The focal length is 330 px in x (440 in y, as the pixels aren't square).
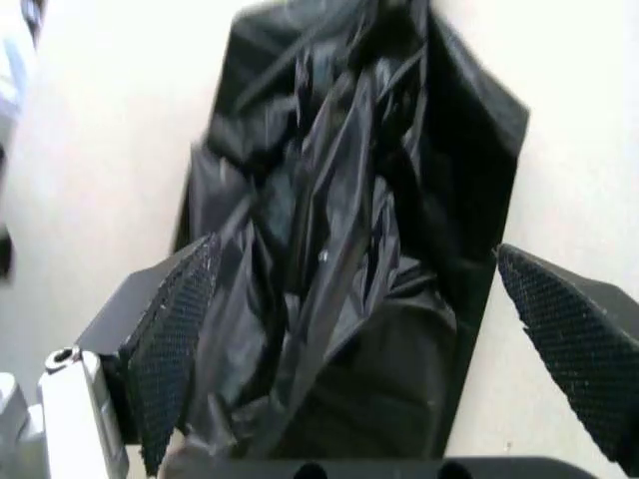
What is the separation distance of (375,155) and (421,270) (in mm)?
91

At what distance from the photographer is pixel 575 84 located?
0.32 m

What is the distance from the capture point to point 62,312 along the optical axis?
480 mm

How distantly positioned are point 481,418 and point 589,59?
11.30 inches

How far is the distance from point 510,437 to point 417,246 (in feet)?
0.56

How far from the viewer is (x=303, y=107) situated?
12.61 inches

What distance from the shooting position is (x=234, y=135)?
1.059 feet

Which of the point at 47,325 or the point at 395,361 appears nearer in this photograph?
the point at 395,361

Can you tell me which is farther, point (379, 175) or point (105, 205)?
point (105, 205)

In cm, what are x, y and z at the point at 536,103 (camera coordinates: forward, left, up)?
(32.8, -22.4, 10.5)

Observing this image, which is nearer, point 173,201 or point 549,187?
point 549,187

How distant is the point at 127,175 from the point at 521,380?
20.67 inches

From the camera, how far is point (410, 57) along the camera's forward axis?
31.1cm

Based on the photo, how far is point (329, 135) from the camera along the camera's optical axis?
0.997 feet

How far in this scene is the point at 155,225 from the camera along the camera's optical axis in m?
0.45

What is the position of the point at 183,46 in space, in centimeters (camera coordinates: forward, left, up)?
(44.9, 18.5, 20.3)

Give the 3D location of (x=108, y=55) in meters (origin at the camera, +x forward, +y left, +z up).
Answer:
(0.484, 0.312, 0.209)

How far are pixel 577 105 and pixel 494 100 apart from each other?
0.340 feet

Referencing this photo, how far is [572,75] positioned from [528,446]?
27.8cm

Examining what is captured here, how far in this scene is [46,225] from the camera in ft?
1.63

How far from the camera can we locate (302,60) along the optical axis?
1.052 feet
